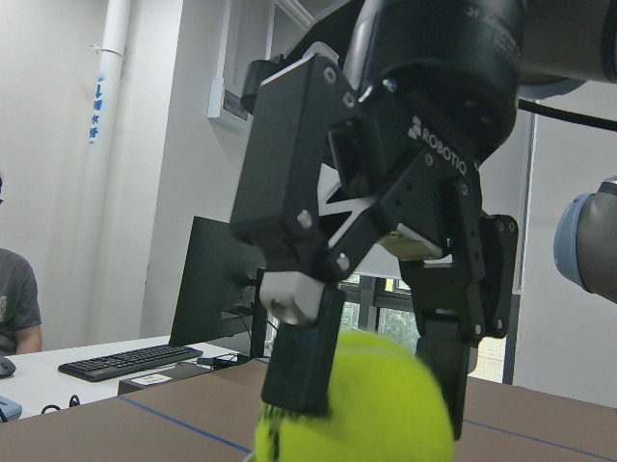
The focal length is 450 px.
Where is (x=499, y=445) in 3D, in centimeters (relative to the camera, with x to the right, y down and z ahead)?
(32.7, 36.3, 76.2)

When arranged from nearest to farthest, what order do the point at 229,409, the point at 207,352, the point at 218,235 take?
1. the point at 229,409
2. the point at 218,235
3. the point at 207,352

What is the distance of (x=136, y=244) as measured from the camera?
8.046 feet

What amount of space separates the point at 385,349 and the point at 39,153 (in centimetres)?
281.5

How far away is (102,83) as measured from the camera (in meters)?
2.492

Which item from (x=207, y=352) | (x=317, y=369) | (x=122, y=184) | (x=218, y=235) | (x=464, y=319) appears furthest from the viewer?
(x=122, y=184)

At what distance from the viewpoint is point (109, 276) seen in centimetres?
252.0

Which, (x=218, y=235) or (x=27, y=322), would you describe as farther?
(x=27, y=322)

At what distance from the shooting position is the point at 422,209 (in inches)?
6.85

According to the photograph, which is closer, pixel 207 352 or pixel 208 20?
pixel 207 352

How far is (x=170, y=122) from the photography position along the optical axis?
246.6cm

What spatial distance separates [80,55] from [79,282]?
132.8cm

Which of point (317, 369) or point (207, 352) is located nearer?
point (317, 369)

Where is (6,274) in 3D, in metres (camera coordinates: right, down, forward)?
(-1.044, 0.145, 1.539)

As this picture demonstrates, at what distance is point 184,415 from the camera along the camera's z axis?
29.02 inches

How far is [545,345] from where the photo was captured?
2.264 m

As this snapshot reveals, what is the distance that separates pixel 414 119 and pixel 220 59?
2841 mm

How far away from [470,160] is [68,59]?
9.641 ft

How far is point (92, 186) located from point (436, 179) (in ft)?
8.670

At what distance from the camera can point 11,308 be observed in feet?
5.076

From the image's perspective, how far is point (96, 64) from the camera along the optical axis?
2707mm

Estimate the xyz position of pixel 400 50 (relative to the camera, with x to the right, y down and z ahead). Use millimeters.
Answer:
(34, -67, 165)

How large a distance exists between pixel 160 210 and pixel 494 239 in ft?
7.937
